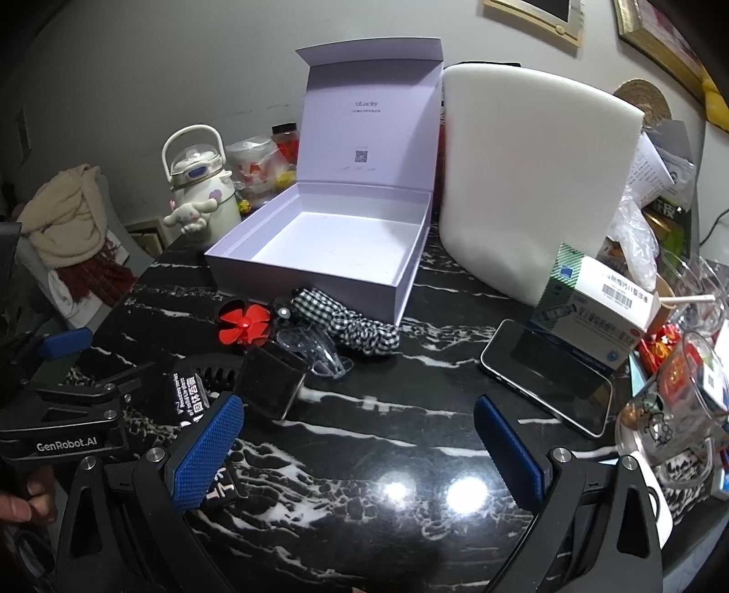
From the lens, the phone near column 546, row 379 is about 20 centimeters away.
Between point column 512, row 504 and point column 531, row 340, the one more in the foreground is point column 512, row 504.
Relative to the camera, the medicine carton near column 597, row 315 sits at a depth of 18 centimeters.
A straight line from the white foam slab near column 537, row 183 to the medicine carton near column 597, row 315 would be 13 centimeters long.
